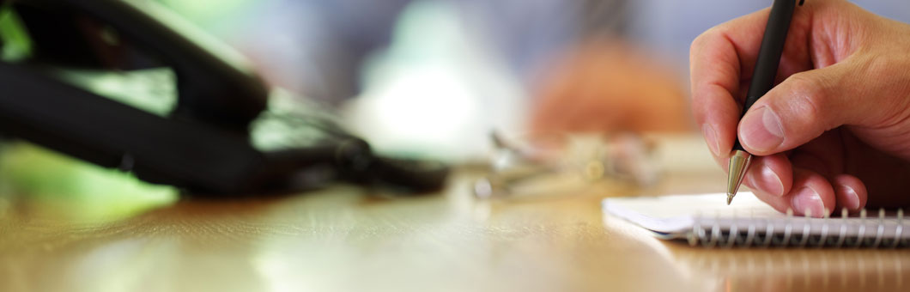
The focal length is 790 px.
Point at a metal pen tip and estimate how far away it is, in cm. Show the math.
Pixel: (737, 172)
Endpoints: (727, 203), (742, 150)
Size in the image = sqrt((742 - 727)^2 + (203 - 150)^2) = 55 px
Actual size ≈ 2.2 cm
Depth = focal length * actual size / size in the image = 790 * 2.2 / 55 = 31.6 cm
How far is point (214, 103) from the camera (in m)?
0.458
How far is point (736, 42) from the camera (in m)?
0.354
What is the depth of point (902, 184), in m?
0.358
